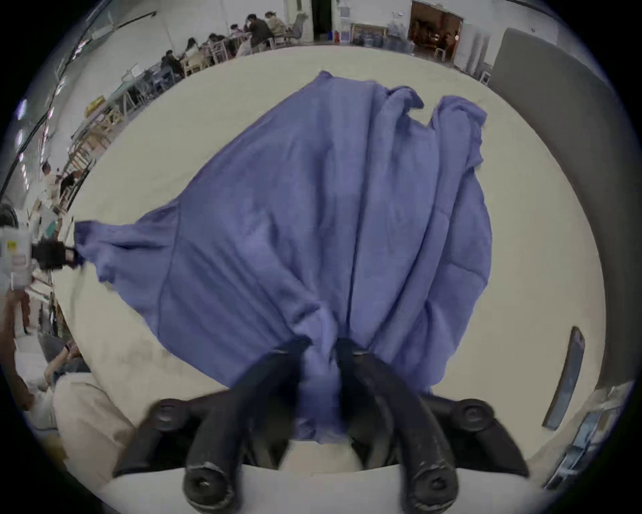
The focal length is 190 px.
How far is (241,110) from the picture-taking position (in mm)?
250

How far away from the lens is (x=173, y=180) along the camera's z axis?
0.205m

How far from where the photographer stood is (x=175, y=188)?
20.0cm

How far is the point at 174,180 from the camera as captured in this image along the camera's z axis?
20.4 centimetres

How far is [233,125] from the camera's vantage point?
236mm

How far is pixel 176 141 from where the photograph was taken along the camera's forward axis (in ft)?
0.804

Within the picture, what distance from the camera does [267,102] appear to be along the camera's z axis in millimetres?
253
